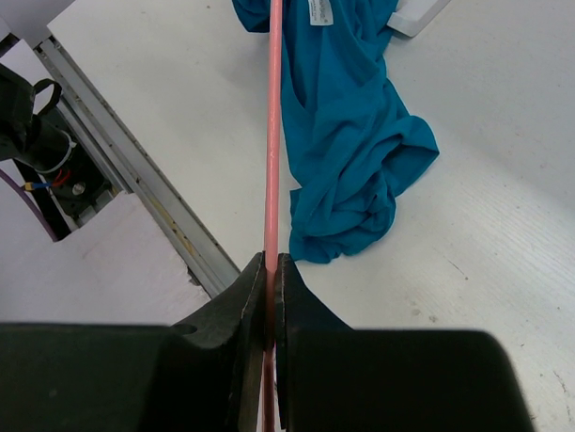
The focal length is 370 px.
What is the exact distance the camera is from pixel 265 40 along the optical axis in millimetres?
497

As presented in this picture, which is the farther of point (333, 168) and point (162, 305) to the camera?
point (162, 305)

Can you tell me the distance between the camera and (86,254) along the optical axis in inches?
18.02

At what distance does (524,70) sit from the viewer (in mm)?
384

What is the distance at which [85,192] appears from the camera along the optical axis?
19.12 inches

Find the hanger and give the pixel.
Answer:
[272, 129]

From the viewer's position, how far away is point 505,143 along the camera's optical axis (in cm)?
36.3

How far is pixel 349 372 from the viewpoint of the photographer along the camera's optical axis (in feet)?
0.108

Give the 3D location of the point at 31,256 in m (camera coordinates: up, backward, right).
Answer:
(-0.054, -0.484, -0.339)

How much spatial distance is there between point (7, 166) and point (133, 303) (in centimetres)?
34.3

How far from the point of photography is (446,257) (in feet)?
1.122

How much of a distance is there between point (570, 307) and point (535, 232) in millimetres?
68

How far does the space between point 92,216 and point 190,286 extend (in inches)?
7.25

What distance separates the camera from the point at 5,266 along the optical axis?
0.491 m

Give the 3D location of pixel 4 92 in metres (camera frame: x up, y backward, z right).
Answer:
(0.136, -0.405, -0.313)

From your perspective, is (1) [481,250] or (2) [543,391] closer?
(2) [543,391]

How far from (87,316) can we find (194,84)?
32.6cm

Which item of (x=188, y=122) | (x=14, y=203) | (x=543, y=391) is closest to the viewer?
(x=543, y=391)
